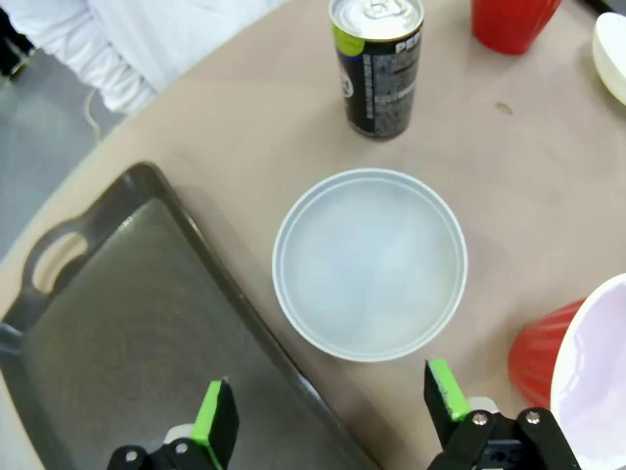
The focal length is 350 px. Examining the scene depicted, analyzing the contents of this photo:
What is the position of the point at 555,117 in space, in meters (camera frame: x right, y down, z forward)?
(0.209, -0.106, 0.243)

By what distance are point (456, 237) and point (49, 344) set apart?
36.7 centimetres

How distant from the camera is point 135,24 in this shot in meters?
0.32

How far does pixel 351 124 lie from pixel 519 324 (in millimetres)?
193

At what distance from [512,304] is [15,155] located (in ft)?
7.50

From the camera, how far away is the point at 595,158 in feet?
0.75

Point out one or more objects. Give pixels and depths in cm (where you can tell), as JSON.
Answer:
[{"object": "can", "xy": [377, 64], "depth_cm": 17.4}, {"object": "red cup", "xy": [577, 362]}]

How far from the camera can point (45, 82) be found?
1568 mm

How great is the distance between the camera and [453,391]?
114 mm

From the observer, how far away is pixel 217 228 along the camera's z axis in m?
0.27

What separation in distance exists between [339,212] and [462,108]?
0.14 metres

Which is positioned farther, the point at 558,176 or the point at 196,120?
the point at 196,120

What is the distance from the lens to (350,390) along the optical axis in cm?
22.6

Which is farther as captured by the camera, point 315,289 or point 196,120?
point 196,120

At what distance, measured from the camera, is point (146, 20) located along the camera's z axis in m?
0.32

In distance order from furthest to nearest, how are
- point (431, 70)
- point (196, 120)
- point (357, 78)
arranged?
point (196, 120), point (431, 70), point (357, 78)

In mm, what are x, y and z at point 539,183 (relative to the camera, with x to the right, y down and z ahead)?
(176, -44, 234)

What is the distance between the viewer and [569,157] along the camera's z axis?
0.767 ft
